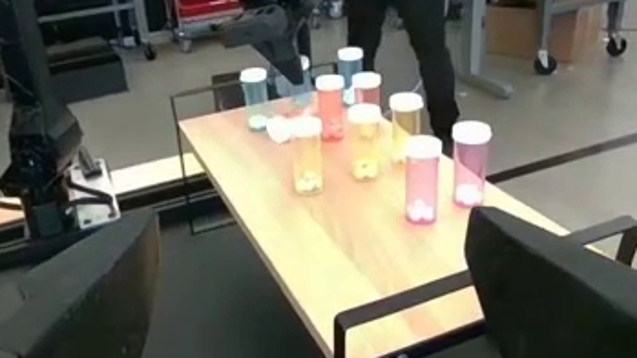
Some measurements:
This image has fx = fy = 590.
The side-to-side move that centers the gripper on the pink bottle at pixel column 424, row 147 is 4.3 inches right.
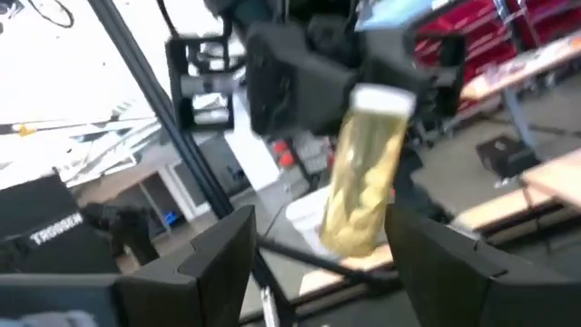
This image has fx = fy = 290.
The side-to-side move that centers the gripper on the yellow bottle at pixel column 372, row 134 is 0.7 inches right.
